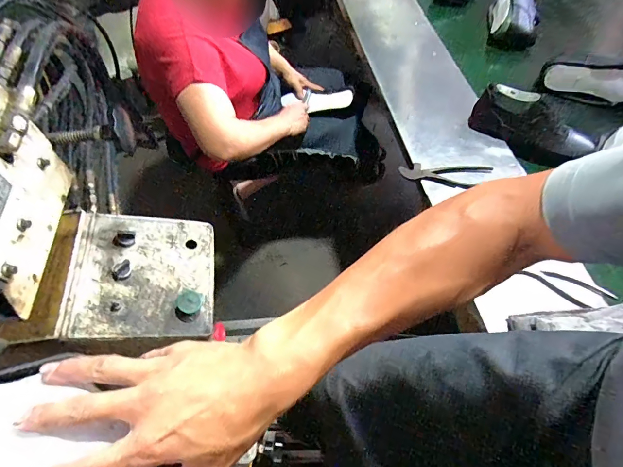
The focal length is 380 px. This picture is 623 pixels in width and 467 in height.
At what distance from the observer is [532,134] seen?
2.841 feet

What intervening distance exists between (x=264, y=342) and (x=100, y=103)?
0.691 m

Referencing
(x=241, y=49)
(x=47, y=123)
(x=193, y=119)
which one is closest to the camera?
(x=47, y=123)

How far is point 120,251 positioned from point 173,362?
43.9cm

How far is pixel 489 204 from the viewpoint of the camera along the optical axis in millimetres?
290

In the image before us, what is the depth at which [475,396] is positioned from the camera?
507mm

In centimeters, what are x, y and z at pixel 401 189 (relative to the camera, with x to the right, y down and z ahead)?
(30.5, -15.0, 127.9)

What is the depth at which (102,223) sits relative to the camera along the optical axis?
2.209 feet

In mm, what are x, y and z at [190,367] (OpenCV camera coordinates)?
(-91, 101, 283)

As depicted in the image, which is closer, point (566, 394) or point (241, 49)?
point (566, 394)

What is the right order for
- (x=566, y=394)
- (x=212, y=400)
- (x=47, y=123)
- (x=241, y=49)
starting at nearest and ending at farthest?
1. (x=212, y=400)
2. (x=566, y=394)
3. (x=47, y=123)
4. (x=241, y=49)

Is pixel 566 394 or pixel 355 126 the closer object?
pixel 566 394

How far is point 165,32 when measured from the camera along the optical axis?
809 mm

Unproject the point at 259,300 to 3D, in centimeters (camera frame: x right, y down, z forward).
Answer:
(-21.9, 28.3, 159.2)

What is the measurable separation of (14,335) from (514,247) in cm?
64.3

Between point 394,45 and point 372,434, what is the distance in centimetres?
138.8

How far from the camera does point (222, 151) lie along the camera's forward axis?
2.882 feet

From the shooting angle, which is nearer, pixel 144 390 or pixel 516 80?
pixel 144 390

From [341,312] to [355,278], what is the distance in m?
0.030

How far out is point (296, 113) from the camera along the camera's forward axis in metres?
1.082

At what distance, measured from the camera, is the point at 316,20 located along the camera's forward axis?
2155mm

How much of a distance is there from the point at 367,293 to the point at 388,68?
1.521 meters

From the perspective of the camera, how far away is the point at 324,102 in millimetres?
1167
